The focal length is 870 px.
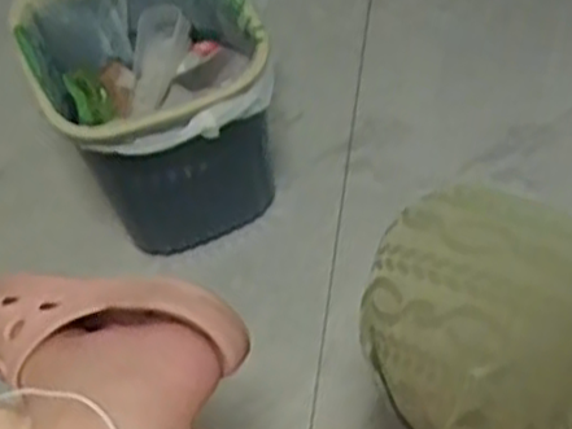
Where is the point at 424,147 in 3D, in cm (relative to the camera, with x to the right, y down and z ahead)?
(19.3, -9.4, 120.4)

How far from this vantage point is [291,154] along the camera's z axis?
1164 millimetres

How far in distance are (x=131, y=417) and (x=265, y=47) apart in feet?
1.574

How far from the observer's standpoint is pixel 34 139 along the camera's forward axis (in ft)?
4.049

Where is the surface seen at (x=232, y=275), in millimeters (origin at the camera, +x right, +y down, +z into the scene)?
(-66, 76, 1099)

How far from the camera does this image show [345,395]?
101.1 cm

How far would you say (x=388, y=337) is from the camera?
0.561m

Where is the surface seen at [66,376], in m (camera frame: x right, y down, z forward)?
(-0.132, 0.098, 0.540)

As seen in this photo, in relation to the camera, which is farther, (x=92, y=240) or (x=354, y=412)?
(x=92, y=240)

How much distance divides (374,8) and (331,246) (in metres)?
0.474

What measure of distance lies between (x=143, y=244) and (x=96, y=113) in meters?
0.181

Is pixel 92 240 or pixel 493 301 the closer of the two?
pixel 493 301

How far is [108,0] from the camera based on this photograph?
3.272 feet

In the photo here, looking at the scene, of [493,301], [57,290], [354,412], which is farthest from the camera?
[354,412]

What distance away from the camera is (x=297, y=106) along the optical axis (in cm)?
119.8

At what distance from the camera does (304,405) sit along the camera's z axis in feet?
3.387

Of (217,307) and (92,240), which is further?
(92,240)

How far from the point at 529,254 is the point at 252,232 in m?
0.666

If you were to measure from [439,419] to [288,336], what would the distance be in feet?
1.816

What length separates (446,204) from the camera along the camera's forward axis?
565mm

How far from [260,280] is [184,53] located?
293 millimetres

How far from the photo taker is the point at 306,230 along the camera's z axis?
3.716 ft

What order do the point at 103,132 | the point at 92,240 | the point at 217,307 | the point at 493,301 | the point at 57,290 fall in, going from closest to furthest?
the point at 493,301 → the point at 217,307 → the point at 57,290 → the point at 103,132 → the point at 92,240
